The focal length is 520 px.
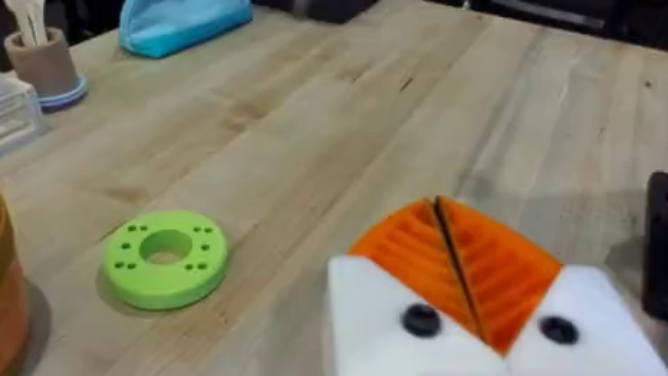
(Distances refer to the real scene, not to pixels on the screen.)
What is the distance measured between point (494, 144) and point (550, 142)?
64mm

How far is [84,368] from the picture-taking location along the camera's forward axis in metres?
0.311

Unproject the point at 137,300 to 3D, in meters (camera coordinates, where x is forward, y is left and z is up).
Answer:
(0.343, 0.132, -0.076)

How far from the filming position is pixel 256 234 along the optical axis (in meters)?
0.420

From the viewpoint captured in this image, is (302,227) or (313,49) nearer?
(302,227)

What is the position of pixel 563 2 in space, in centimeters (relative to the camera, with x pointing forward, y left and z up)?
(167.4, -71.0, 57.6)

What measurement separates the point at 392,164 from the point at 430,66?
0.252 meters

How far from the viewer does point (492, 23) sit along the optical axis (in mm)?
874

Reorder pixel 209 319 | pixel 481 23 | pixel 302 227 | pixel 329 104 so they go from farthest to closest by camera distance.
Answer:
pixel 481 23
pixel 329 104
pixel 302 227
pixel 209 319

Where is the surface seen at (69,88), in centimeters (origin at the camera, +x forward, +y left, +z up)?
(55.4, 28.7, 10.8)

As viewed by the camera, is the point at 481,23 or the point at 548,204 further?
the point at 481,23

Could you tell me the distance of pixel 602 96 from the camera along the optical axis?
2.235 feet

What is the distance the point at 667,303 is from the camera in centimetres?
38.7

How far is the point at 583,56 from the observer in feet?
2.579

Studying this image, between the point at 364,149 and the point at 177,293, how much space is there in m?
0.260

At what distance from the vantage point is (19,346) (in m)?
0.291

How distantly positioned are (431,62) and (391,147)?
240mm

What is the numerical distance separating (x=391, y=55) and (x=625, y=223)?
384mm

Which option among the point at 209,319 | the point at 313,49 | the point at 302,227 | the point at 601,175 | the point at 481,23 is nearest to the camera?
the point at 209,319

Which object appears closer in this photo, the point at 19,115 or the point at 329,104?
the point at 19,115

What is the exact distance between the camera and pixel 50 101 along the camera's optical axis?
0.539m

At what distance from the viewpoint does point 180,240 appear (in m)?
0.388

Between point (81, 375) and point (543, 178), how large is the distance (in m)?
0.432
